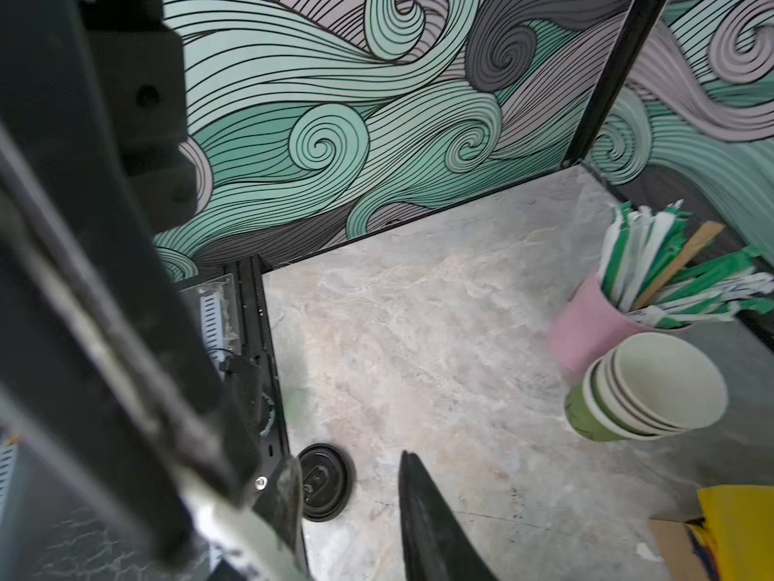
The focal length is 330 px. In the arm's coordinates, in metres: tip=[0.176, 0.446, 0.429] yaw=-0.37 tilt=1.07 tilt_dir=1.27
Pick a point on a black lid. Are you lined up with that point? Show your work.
Black lid: pixel (326, 466)
Where the gripper would land, going straight down: (382, 515)
Gap right in the image ~ -0.076 m
Gap up in the image ~ 0.053 m
Image right, in the arm's axes = (cos(yaw), sin(yaw)) = (cos(-0.37), sin(-0.37)) = (0.932, -0.362)
Image up, in the arm's axes = (-sin(yaw), cos(yaw)) = (0.362, 0.932)
Move = gap right * image right + gap up * image up = -0.076 * (0.932, -0.362) + 0.053 * (0.362, 0.932) = (-0.052, 0.077) m
Target = tip + move = (0.176, 0.446) + (-0.052, 0.077) = (0.124, 0.523) m
Distance to move = sqrt((-0.052)**2 + 0.077**2) = 0.093 m
Lined up (within 0.02 m)? 0.093 >= 0.02, so no
